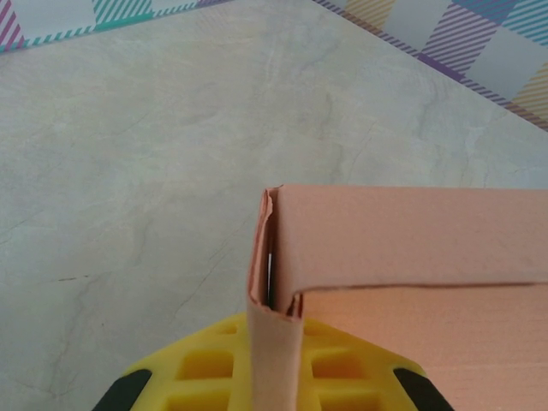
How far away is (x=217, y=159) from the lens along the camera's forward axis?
31.3 centimetres

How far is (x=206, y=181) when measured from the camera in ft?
0.965

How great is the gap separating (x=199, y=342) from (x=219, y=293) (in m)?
0.166

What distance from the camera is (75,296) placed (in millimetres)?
212

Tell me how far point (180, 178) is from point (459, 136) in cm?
36.4

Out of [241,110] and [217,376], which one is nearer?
[217,376]

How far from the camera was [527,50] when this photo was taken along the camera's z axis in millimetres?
524

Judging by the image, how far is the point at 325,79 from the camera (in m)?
0.450

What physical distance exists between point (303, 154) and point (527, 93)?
0.463m

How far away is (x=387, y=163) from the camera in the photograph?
1.202ft

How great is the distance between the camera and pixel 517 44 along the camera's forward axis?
1.729ft

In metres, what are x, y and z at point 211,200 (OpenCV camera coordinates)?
(-0.048, -0.005, 0.283)

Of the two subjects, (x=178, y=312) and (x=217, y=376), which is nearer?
(x=217, y=376)

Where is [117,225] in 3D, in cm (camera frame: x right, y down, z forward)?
(-11.3, 1.4, 24.9)

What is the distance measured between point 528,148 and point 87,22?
0.604 m

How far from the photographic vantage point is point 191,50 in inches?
16.49

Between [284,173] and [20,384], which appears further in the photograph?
[284,173]

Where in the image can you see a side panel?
(411, 248)
